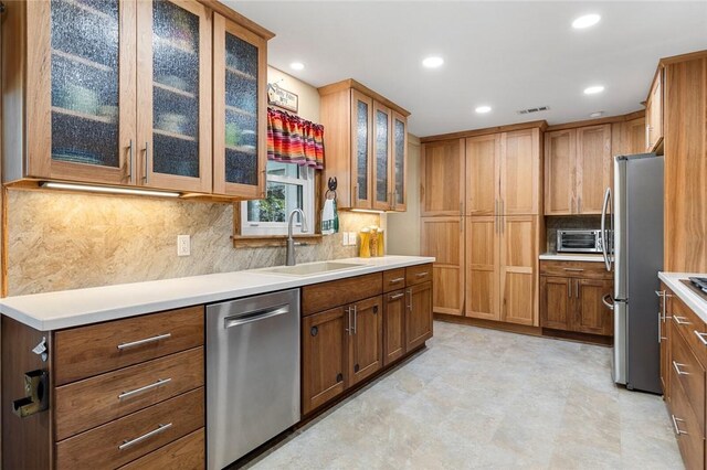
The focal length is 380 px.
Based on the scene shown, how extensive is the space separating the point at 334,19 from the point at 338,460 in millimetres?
2457

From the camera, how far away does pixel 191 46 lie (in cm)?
193

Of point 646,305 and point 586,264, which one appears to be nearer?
point 646,305

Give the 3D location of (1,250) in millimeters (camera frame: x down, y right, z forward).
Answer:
(67, -1474, 1578)

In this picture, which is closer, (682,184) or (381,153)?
(682,184)

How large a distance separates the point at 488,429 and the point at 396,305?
3.73ft

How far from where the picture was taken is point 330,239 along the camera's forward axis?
135 inches

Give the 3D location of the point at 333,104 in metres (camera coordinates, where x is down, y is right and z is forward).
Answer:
(-1.13, -0.18, 3.26)

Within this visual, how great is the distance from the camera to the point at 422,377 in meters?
3.04

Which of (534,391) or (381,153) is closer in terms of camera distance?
(534,391)

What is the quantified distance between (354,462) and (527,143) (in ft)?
12.7

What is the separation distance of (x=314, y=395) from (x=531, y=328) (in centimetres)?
313

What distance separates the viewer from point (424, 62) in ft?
9.20

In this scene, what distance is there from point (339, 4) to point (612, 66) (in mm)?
2193

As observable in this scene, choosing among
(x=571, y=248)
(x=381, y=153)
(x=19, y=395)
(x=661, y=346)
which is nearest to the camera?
(x=19, y=395)

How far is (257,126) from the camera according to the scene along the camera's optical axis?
7.54ft

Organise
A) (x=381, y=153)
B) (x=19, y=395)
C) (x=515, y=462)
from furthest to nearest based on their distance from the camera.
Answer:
(x=381, y=153) > (x=515, y=462) > (x=19, y=395)

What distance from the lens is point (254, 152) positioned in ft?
7.50

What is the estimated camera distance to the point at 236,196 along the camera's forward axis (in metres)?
2.21

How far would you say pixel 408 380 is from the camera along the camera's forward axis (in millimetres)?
2990

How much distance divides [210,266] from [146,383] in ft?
3.30

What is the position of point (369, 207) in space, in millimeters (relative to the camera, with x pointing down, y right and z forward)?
(-246, 146, 3430)

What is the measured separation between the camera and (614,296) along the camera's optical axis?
114 inches
